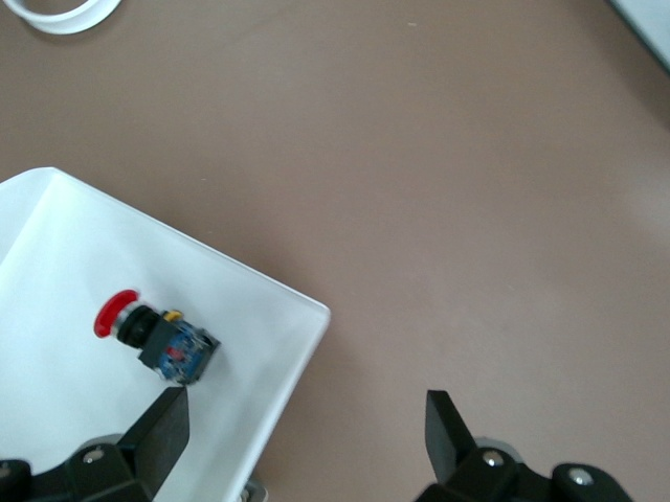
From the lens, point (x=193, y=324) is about 30.4 centimeters away.
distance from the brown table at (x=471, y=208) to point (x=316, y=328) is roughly 23.8 centimeters
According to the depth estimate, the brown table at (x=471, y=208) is 43.5 centimeters from the camera.
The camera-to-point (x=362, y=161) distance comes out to 45.3 centimeters.
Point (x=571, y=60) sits 44.6 centimeters from the camera.
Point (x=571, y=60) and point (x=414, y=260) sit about 28.6 centimeters from each other.
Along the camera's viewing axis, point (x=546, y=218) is 42.7 centimeters out.
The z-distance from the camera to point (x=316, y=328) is 29.0 centimeters.
